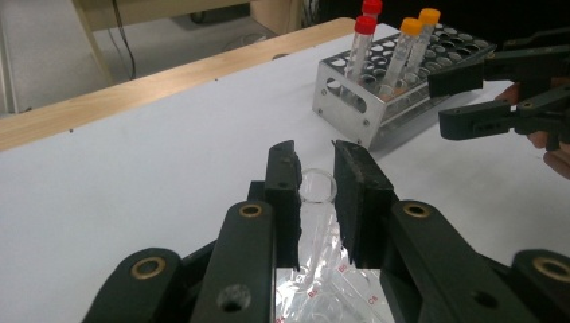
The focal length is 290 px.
So which is further, the point at <223, 292> or the point at <168, 20>? Answer in JSON.
=> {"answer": "point at <168, 20>"}
Please identify which of the point at <39, 26> and the point at <393, 100> is nearest the camera. Answer in JSON.
=> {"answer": "point at <393, 100>"}
For this image, determine the depth of the point at <207, 160>. Answer in meters. Answer in JSON.
=> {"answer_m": 0.330}
Camera distance of the point at <246, 207>, in meters? Answer in JSON.
=> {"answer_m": 0.075}
